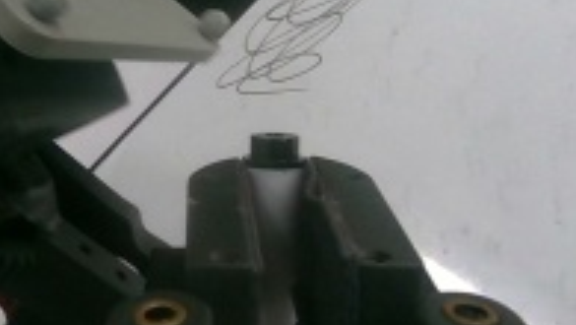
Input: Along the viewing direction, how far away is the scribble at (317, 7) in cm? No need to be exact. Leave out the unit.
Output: 32
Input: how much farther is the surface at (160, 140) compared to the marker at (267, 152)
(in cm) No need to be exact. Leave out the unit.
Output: 20
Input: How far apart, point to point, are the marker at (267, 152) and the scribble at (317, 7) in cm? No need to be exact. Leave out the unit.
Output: 22
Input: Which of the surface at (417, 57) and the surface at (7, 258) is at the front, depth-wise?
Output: surface at (7, 258)
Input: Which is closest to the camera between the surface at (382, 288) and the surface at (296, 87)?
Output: surface at (382, 288)
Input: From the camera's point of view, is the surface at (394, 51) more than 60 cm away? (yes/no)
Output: no
